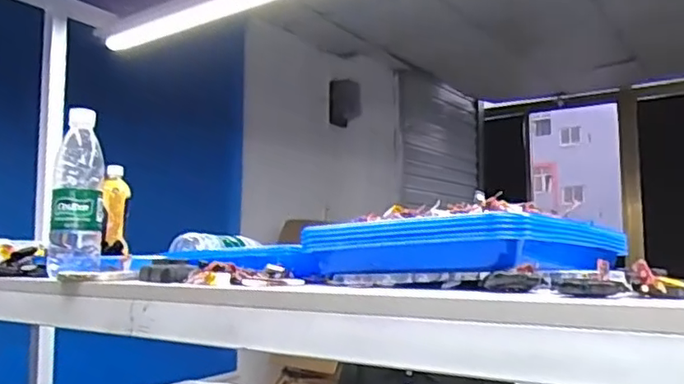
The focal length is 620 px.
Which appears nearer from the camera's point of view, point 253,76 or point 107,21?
point 107,21

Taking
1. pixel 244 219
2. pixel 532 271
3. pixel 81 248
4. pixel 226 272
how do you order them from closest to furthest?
pixel 532 271 → pixel 226 272 → pixel 81 248 → pixel 244 219

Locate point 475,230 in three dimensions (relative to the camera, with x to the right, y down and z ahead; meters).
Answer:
(0.112, 0.032, 0.520)

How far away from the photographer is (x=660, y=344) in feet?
1.238

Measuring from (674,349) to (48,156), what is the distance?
1.412 metres

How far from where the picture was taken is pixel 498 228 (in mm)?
516

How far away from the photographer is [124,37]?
4.774ft

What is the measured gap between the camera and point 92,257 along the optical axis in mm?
791

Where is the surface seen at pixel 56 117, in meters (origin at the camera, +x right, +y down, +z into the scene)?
(-0.679, -0.176, 1.485)

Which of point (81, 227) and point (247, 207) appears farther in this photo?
point (247, 207)

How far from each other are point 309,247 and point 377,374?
0.811 meters

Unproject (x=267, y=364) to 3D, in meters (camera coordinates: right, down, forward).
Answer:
(-0.320, 0.739, 2.666)

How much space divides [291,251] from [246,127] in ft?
6.524

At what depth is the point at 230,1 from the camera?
5.581ft

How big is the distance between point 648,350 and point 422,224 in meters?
0.215

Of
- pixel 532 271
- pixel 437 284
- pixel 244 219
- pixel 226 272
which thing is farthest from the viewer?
pixel 244 219

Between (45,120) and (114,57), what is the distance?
1.337ft

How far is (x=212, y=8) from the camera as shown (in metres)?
1.661

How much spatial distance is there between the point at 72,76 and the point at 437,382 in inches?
46.25

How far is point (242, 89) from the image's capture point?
2575 mm

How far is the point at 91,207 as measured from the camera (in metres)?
0.800

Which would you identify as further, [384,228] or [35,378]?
[35,378]

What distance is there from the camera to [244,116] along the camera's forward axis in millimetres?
2589
